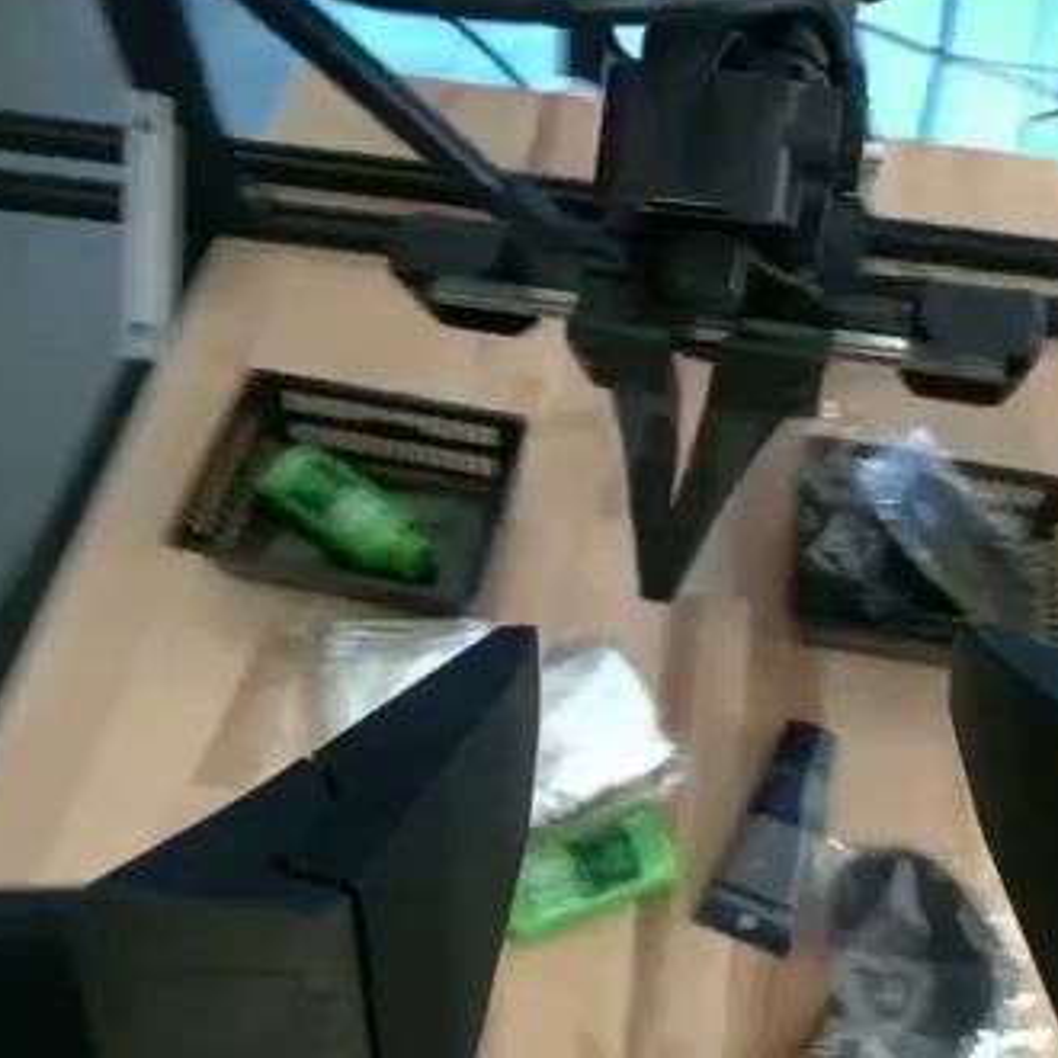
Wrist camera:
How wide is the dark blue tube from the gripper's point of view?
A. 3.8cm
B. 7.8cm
A
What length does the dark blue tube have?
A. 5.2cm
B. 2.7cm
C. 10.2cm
C
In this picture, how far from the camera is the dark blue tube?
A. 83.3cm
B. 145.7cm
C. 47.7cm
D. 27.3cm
C
